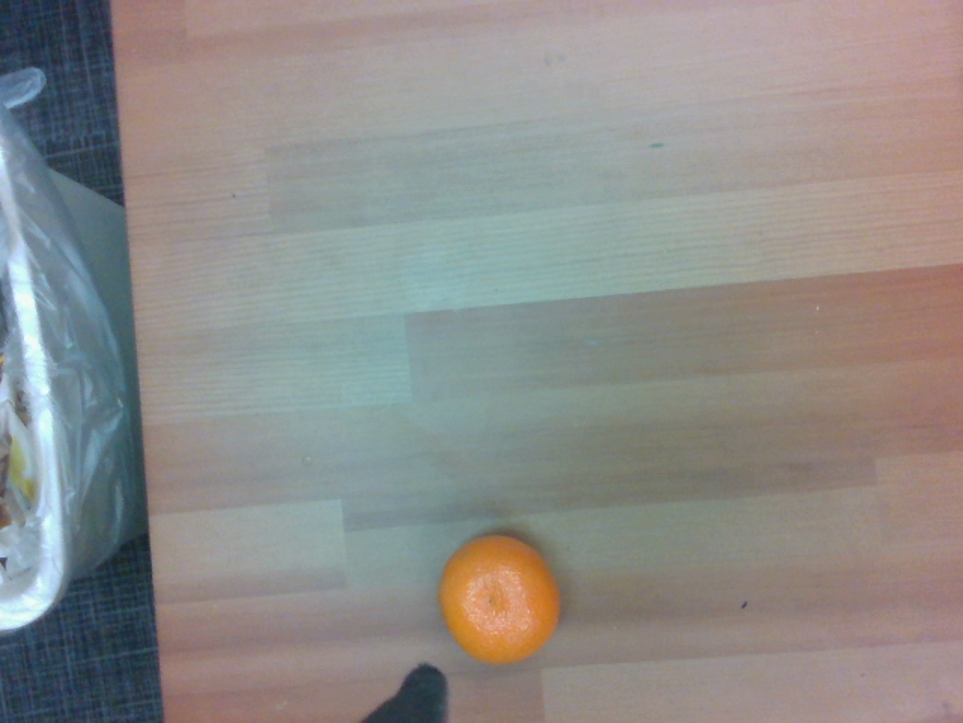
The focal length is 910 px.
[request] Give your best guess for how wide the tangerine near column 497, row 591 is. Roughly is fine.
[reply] I'd estimate 5 cm.
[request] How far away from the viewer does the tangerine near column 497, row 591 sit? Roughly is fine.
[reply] About 39 cm from the camera.
